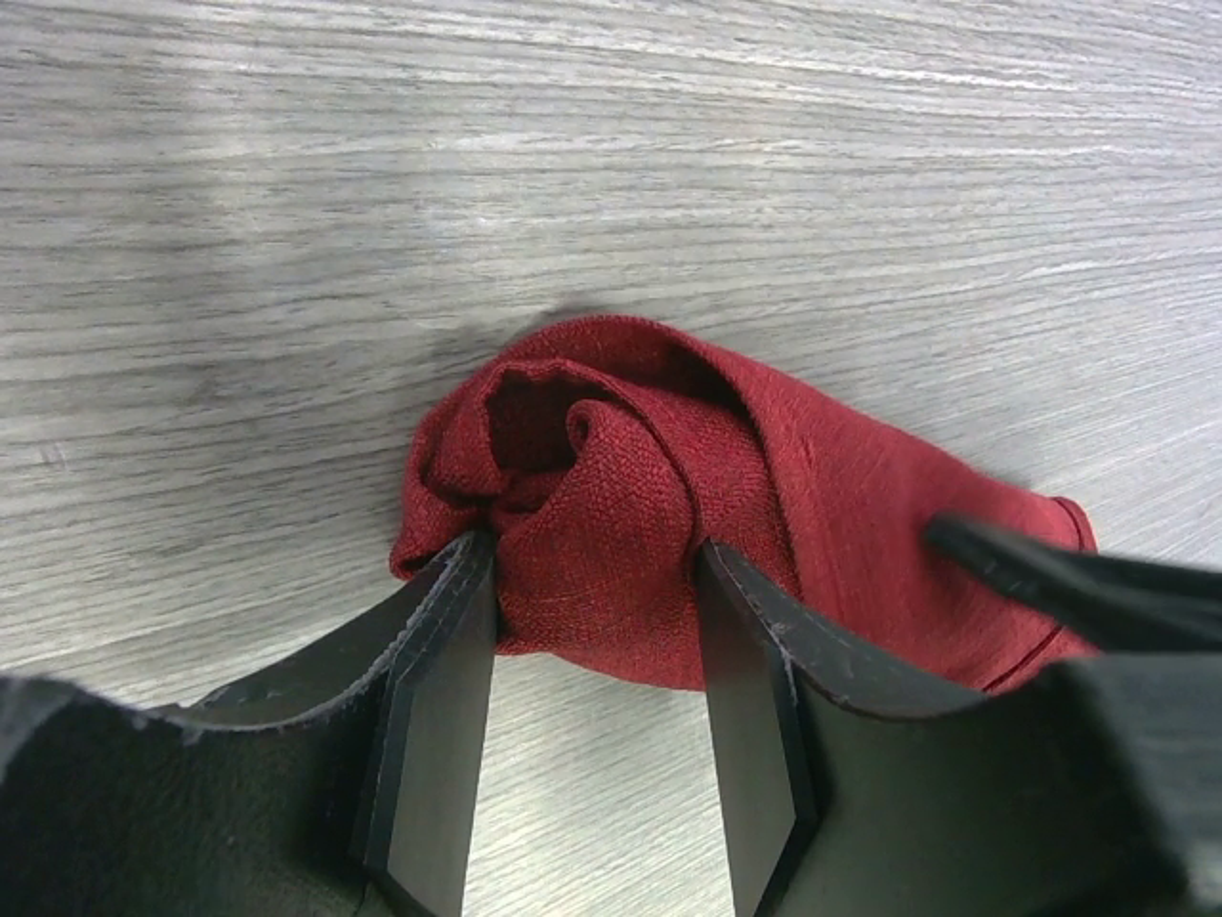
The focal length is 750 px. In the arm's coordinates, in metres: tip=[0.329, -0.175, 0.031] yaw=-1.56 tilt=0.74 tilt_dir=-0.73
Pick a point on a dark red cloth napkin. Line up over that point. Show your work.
Dark red cloth napkin: at (617, 440)
Where the gripper would land: (595, 554)
Error right in the picture ≈ -0.001 m
Error up in the picture ≈ 0.027 m
Picture right, in the arm's axes = (cos(yaw), sin(yaw)) = (cos(-1.56), sin(-1.56)) = (0.011, -1.000)
Picture up, in the arm's axes = (-sin(yaw), cos(yaw)) = (1.000, 0.011)
Move = error right · picture right + error up · picture up = -0.001 · (0.011, -1.000) + 0.027 · (1.000, 0.011) = (0.027, 0.001) m
Target = tip + move = (0.329, -0.175) + (0.027, 0.001) = (0.356, -0.174) m
Length of the move = √(0.027² + 0.001²) = 0.027 m
Already lined up (within 0.02 m)? 0.027 ≥ 0.02, so no
